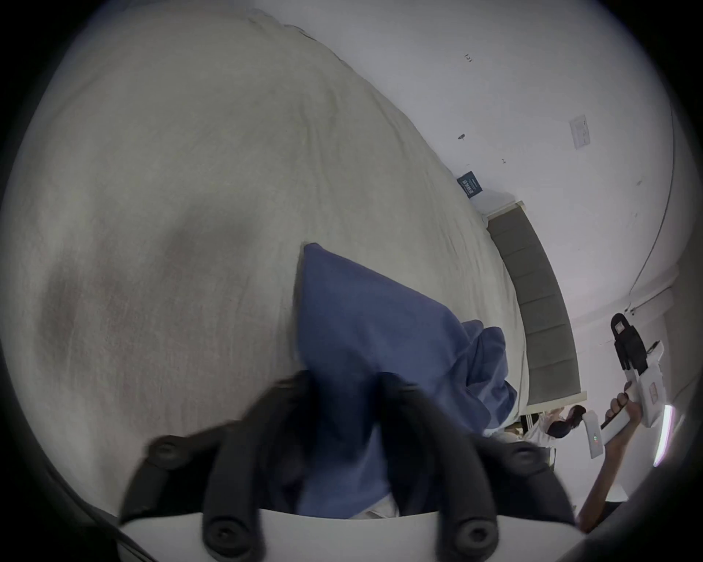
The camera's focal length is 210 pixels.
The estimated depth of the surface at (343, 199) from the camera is 17 centimeters.
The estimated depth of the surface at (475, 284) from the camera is 43 centimeters.
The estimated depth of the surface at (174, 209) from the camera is 8 centimeters.
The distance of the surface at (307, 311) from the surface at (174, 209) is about 9 centimeters.
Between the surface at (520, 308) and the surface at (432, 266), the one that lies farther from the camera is the surface at (520, 308).
